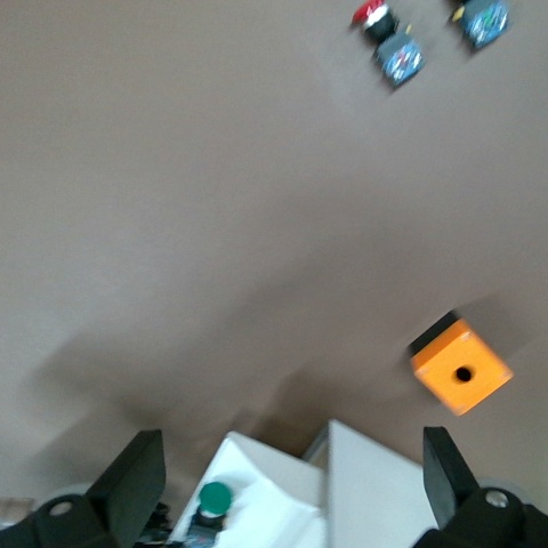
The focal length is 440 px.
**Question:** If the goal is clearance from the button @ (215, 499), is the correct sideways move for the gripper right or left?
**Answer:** Right

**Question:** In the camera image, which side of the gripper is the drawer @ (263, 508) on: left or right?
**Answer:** Left

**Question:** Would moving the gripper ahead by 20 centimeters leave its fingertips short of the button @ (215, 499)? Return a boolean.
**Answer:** True

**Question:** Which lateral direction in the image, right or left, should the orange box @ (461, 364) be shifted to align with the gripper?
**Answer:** Left

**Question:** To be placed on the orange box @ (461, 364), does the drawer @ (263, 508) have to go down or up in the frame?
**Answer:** Up

